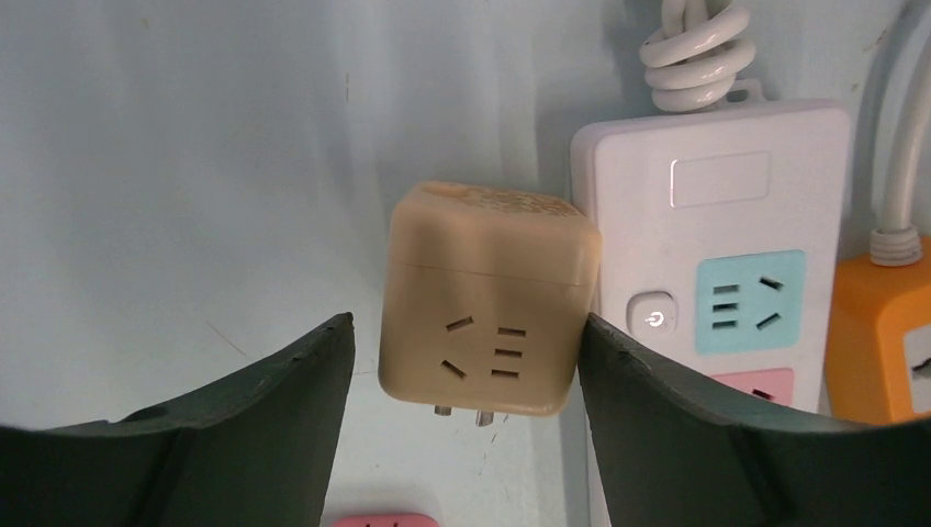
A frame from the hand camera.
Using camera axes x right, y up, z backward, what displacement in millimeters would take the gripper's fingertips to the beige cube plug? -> (8, 23, 27)
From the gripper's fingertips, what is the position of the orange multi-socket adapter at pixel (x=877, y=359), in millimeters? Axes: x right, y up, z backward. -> (141, -14, -10)
